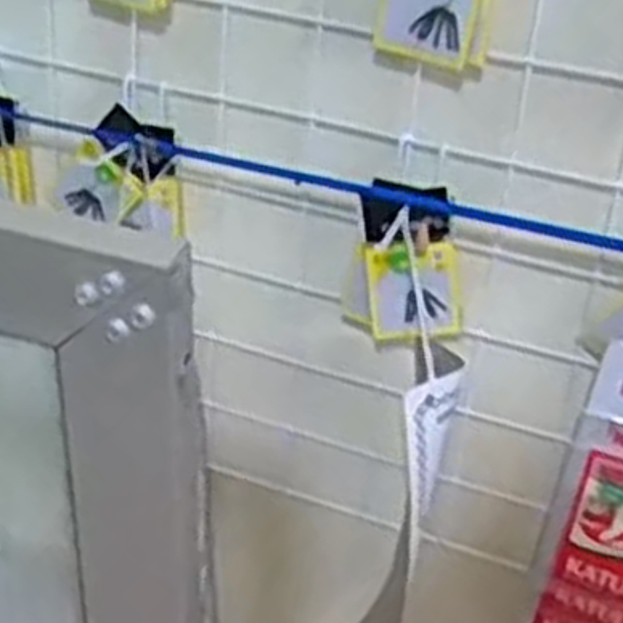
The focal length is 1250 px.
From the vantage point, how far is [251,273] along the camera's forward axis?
0.784m

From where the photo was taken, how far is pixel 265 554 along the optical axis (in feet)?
3.008

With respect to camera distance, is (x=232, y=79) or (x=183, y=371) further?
(x=232, y=79)

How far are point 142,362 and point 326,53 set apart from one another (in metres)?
0.456

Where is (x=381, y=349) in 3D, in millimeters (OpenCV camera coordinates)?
(42, 23, 773)

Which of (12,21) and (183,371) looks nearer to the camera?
(183,371)

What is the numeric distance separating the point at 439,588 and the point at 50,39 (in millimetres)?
502

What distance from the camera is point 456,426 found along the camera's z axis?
0.777 metres

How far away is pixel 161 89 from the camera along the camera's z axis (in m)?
0.742

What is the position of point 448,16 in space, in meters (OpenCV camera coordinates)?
(0.069, -0.150, 0.640)

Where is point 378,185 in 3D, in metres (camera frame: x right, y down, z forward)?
(0.037, -0.071, 0.702)

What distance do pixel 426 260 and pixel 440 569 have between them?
339 millimetres

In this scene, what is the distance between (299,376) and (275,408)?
0.112 feet

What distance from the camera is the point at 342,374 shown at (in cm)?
79.6

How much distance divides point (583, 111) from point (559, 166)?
0.032m

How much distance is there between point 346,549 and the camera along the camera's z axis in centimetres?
88.8

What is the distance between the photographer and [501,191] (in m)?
0.709

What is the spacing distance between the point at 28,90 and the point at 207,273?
0.530 ft

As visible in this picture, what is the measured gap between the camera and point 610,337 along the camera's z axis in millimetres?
708

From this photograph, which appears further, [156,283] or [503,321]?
[503,321]

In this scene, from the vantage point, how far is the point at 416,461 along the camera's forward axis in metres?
0.722
